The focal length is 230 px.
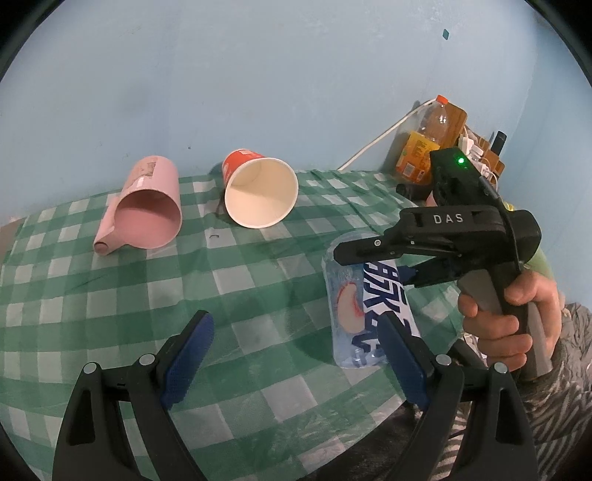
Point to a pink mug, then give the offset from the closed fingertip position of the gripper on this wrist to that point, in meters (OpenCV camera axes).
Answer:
(148,207), offset (-0.184, -0.088, 0.111)

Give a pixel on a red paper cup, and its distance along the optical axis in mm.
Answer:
[258,192], 317 mm

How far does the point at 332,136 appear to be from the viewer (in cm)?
41.3

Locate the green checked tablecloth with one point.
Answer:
(185, 281)

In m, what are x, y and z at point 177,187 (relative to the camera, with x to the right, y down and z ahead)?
(-0.129, -0.069, 0.221)

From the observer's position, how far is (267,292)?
214mm

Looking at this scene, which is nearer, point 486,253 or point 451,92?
point 486,253

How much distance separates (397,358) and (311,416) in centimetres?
10.2

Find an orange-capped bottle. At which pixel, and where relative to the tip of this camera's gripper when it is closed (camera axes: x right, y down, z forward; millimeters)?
(425, 141), offset (317, -295, 305)

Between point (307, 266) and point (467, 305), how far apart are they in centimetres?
16.9

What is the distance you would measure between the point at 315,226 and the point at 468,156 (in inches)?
16.34

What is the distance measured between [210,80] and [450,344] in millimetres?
473

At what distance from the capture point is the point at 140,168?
7.66 inches

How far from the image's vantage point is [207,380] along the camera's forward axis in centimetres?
14.0

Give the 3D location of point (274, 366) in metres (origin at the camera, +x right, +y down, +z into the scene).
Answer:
(-0.015, 0.093, 0.163)

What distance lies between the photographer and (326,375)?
0.167 m

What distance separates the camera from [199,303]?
0.609ft

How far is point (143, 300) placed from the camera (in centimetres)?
16.8

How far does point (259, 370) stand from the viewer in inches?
6.21

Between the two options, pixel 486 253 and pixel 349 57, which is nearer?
pixel 486 253

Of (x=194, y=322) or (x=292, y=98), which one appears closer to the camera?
(x=194, y=322)
